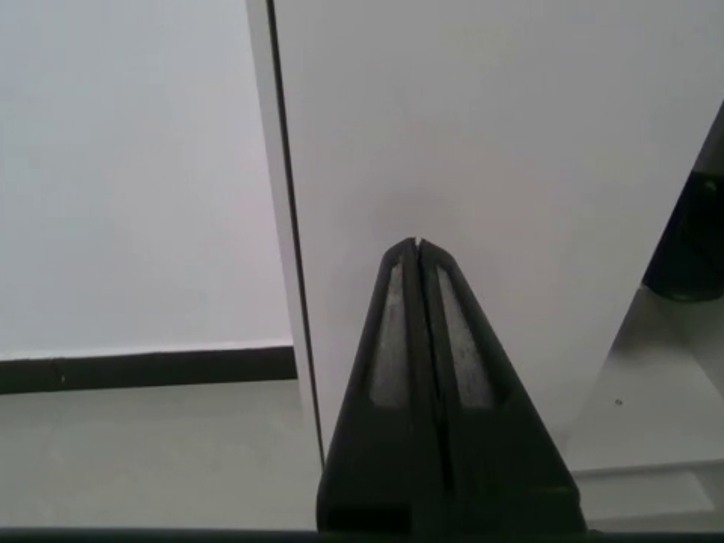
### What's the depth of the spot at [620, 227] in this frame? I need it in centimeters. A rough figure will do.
Estimated at 29 centimeters.

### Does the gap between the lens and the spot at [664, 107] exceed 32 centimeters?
No.

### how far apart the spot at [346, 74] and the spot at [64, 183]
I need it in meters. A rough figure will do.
About 0.44 meters, straight-line.

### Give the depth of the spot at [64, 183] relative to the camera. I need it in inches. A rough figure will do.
Looks like 21 inches.

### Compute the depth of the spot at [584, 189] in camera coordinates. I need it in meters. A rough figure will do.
Maybe 0.27 meters.

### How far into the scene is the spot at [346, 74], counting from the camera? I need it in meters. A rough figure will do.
Estimated at 0.21 meters.

